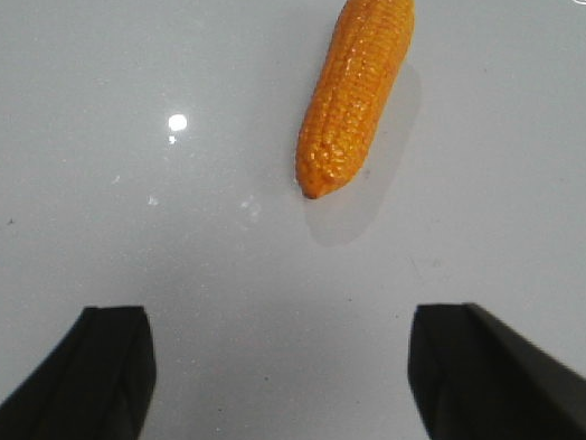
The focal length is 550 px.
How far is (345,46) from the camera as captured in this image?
0.981ft

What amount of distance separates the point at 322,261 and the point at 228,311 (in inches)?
2.21

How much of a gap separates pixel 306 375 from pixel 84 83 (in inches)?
8.57

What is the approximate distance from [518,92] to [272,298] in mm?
197

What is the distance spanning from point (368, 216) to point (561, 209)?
0.106 meters

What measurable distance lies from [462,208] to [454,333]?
0.728ft

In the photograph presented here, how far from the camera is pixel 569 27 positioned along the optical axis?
363mm

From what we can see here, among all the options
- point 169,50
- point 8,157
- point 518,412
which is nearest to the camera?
point 518,412

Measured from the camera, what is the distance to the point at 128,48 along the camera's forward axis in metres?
0.344

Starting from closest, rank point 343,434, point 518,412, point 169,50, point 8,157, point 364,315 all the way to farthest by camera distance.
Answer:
point 518,412 < point 343,434 < point 364,315 < point 8,157 < point 169,50

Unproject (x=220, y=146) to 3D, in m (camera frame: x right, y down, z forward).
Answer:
(-0.042, -0.043, 0.320)

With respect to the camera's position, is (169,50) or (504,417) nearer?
(504,417)

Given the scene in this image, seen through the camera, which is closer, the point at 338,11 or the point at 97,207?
the point at 97,207

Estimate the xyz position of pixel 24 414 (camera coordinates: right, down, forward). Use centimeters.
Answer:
(-3.8, 2.7, 7.7)

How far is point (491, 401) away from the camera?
85 millimetres

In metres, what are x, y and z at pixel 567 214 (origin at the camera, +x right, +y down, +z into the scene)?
(0.150, -0.003, 0.311)

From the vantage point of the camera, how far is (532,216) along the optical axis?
1.017 feet

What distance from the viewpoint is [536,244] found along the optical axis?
0.997ft

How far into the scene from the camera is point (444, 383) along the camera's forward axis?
0.298 feet

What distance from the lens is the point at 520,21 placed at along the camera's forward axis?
0.363 metres

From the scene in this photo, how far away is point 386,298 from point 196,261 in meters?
0.102

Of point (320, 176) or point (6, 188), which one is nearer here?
point (320, 176)

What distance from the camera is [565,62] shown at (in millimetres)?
352
